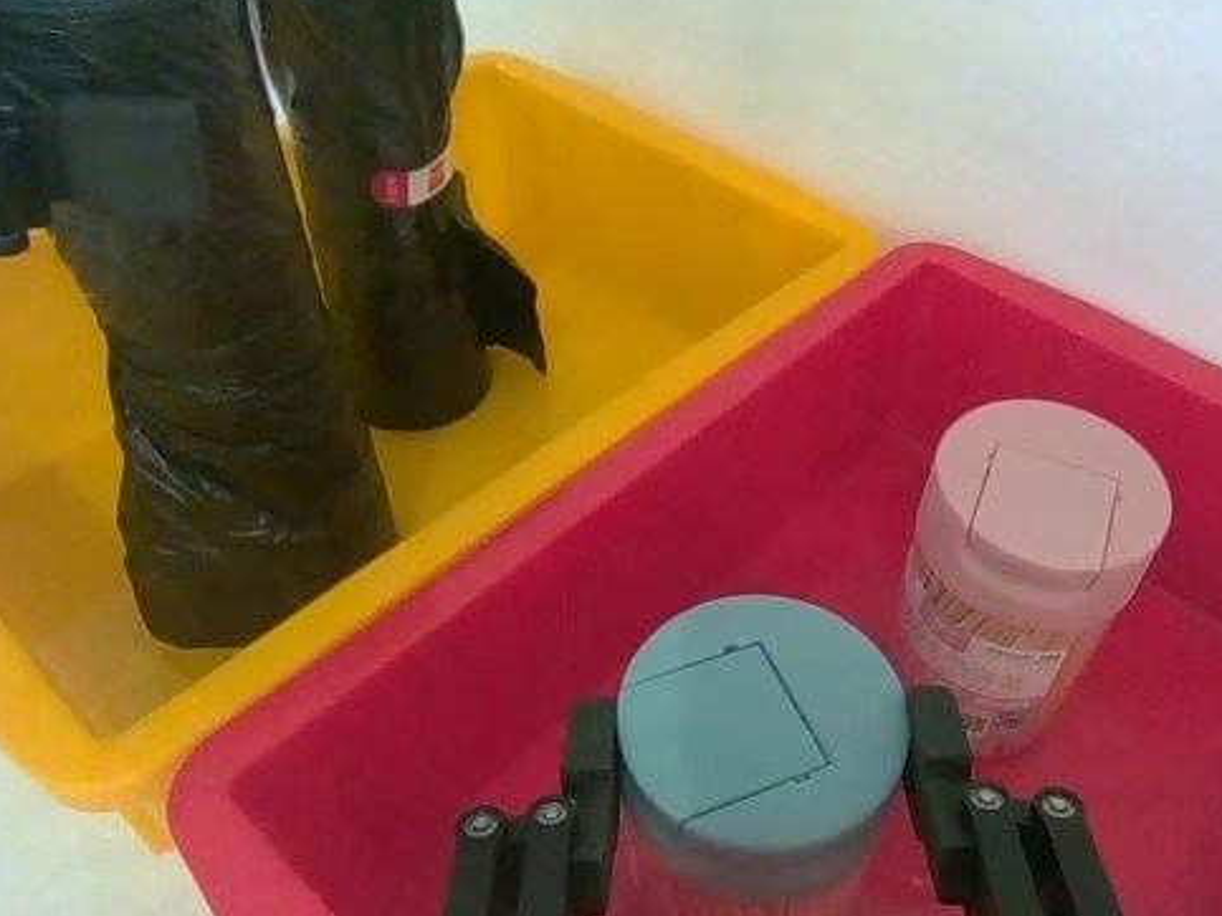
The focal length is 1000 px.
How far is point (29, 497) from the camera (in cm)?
28.9
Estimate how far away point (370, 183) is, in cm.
25.3
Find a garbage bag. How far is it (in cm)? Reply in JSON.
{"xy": [254, 497], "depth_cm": 23.1}
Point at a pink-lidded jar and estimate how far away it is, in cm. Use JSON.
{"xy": [1041, 522], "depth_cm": 19.9}
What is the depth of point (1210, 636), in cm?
27.6
